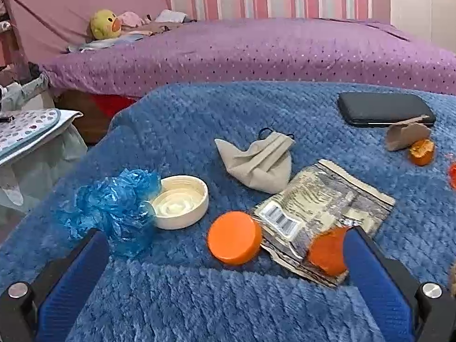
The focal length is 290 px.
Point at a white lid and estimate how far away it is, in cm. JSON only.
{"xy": [179, 201], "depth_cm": 25.2}
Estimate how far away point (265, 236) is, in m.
0.211
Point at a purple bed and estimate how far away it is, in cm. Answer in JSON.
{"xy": [270, 50], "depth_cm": 101.9}
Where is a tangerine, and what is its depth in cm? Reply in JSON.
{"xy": [324, 250], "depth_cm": 17.3}
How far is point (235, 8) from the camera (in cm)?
273.2
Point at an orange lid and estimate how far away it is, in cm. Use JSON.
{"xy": [234, 237], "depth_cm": 20.0}
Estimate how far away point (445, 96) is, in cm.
41.2
